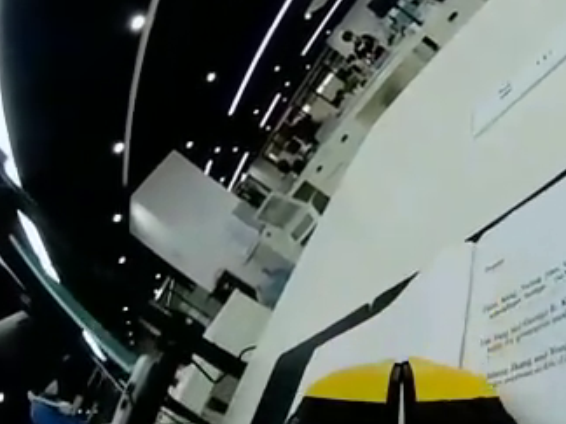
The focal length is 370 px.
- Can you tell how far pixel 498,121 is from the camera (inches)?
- 9.2in
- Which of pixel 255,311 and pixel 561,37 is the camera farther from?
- Pixel 255,311
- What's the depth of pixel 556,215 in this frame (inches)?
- 4.4in
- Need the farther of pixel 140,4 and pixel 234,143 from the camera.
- Pixel 234,143
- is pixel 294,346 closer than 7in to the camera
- No
